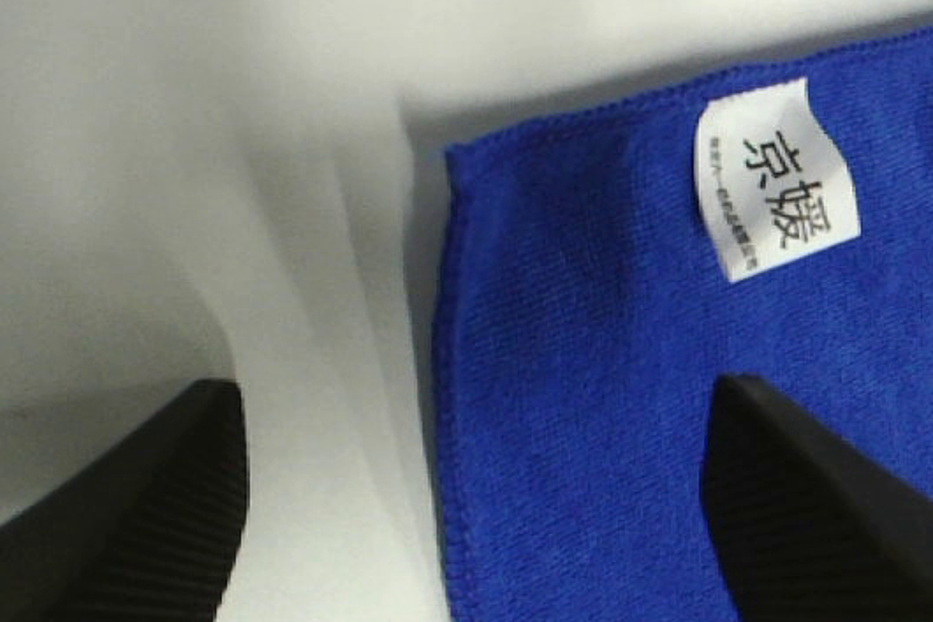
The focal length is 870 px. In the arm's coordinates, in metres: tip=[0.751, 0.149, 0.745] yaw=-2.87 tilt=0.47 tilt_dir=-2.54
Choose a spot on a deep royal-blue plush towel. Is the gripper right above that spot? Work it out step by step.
Deep royal-blue plush towel: pixel (590, 318)
Where the gripper would land: (420, 392)
Gap right in the picture: about 0.032 m
Gap up in the picture: about 0.009 m
Picture right, in the arm's axes = (cos(yaw), sin(yaw)) = (cos(-2.87), sin(-2.87)) = (-0.963, -0.268)
Picture up, in the arm's axes = (-sin(yaw), cos(yaw)) = (0.268, -0.963)
Move = gap right * picture right + gap up * picture up = 0.032 * (-0.963, -0.268) + 0.009 * (0.268, -0.963) = (-0.028, -0.017) m
Goal = tip + move = (0.751, 0.149) + (-0.028, -0.017) = (0.723, 0.132) m
Length of the move = sqrt((-0.028)^2 + (-0.017)^2) = 0.033 m
Lined up (within 0.02 m)? 0.033 >= 0.02, so no
